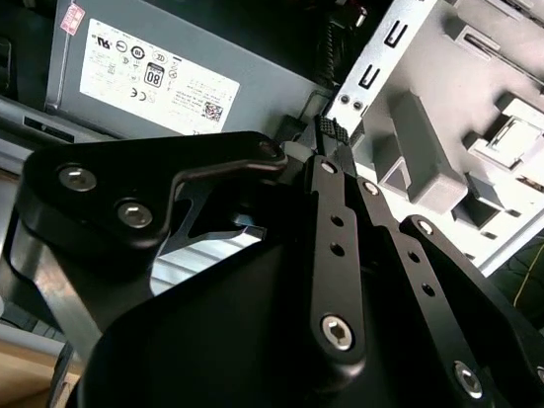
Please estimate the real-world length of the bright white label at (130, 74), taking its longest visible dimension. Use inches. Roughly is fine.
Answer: 3 in
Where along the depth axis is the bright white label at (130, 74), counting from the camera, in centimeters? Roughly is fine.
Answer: 20 cm
